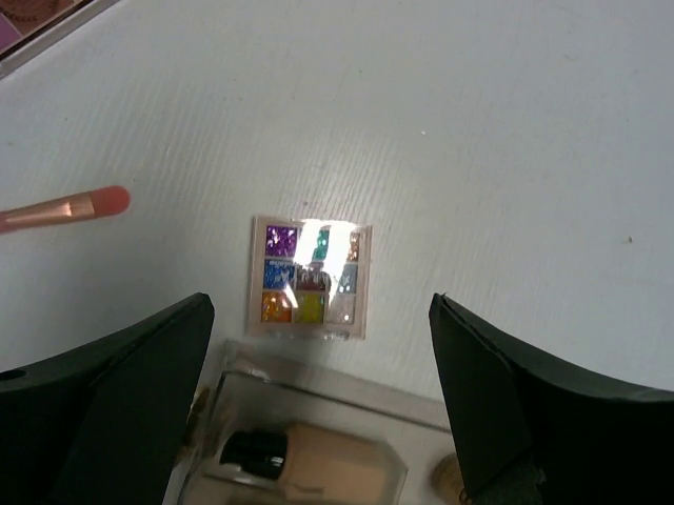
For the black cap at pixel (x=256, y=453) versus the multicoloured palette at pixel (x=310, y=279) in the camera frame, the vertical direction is down.
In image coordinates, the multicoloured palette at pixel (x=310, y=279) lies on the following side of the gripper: left.
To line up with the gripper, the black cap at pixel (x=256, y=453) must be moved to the right in this image.
